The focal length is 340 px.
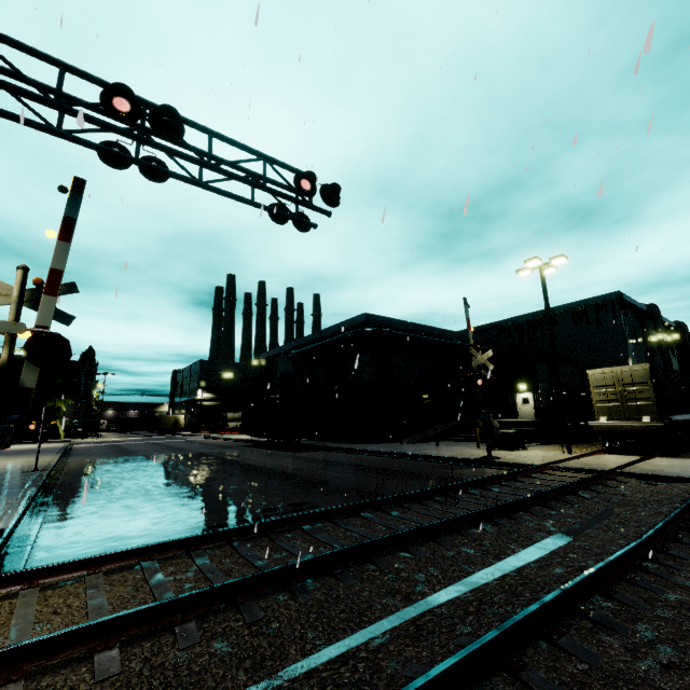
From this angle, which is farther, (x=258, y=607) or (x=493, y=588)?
(x=493, y=588)

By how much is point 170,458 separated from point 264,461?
7.36 metres

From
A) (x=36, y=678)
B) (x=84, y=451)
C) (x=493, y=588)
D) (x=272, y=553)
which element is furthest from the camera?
(x=84, y=451)

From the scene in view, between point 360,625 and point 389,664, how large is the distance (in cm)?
79

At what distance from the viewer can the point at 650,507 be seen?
310 inches

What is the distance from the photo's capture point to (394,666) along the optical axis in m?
3.00

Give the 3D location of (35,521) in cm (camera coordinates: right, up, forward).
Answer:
(-719, -409, 800)

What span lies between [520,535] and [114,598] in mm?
6409

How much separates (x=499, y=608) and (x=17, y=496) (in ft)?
41.9

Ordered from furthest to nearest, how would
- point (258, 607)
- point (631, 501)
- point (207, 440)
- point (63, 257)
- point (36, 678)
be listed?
1. point (207, 440)
2. point (631, 501)
3. point (63, 257)
4. point (258, 607)
5. point (36, 678)

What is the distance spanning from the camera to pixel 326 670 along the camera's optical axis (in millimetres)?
3070

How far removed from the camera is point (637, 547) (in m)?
5.05

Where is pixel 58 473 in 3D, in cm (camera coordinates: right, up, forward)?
(-1315, -592, 1584)

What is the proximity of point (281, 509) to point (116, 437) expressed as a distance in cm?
6708

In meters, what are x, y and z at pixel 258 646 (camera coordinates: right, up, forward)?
(-0.85, -2.95, 3.38)

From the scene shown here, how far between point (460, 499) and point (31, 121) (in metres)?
12.5

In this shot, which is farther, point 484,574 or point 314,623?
point 484,574

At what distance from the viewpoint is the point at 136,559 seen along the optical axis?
518cm

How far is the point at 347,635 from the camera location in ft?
11.8

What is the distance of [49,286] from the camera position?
727 cm

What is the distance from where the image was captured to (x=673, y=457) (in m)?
15.0

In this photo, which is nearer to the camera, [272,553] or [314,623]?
[314,623]

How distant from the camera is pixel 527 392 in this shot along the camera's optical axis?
105 feet
